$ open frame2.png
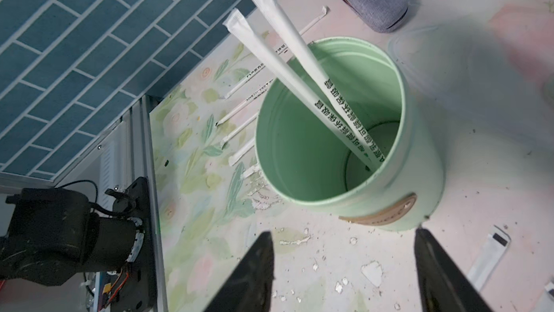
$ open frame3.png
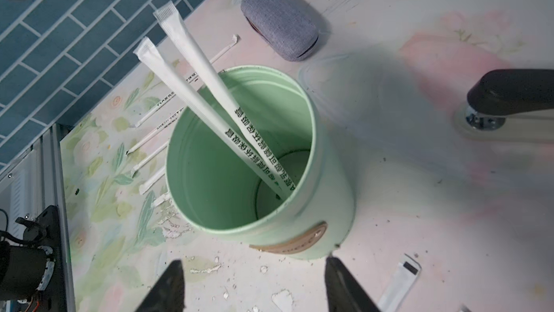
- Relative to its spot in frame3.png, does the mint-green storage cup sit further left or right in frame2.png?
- Right
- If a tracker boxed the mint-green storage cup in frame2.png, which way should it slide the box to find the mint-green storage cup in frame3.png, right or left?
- Left
